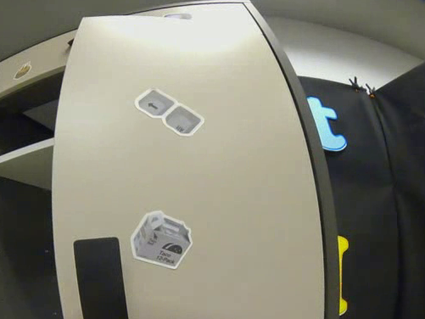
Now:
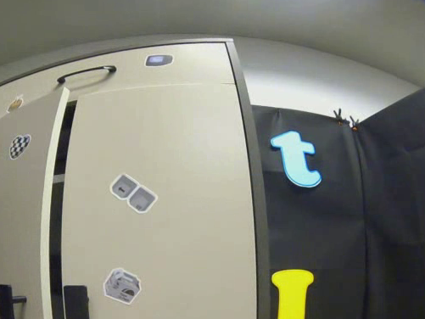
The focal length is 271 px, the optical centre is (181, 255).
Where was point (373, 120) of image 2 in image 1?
[389, 88]
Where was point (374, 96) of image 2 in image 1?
[385, 67]
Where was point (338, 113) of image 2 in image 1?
[353, 81]
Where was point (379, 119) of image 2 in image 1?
[395, 86]
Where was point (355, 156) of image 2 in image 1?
[376, 122]
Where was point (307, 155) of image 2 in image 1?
[330, 120]
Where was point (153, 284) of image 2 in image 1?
[201, 231]
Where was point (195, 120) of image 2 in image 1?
[227, 59]
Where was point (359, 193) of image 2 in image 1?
[385, 158]
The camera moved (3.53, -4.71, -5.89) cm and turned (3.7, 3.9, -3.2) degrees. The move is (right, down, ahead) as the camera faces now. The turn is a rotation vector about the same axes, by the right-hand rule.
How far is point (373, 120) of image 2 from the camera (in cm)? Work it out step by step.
In image 1: (389, 88)
Lens distortion: too large to triangulate
Depth ≈ 83.3 cm
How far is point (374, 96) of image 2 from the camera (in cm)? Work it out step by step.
In image 1: (385, 67)
Lens distortion: too large to triangulate
Depth ≈ 101.3 cm
